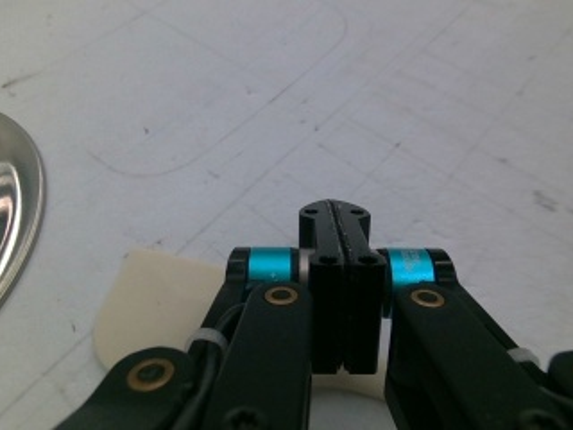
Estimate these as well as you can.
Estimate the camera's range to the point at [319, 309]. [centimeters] around 7.6 cm
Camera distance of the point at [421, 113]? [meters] around 0.163 m
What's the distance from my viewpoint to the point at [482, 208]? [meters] around 0.137 m
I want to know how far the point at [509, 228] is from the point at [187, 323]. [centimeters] around 11.2 cm
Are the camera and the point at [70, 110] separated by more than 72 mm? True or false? true
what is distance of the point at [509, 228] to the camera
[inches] around 5.2 in
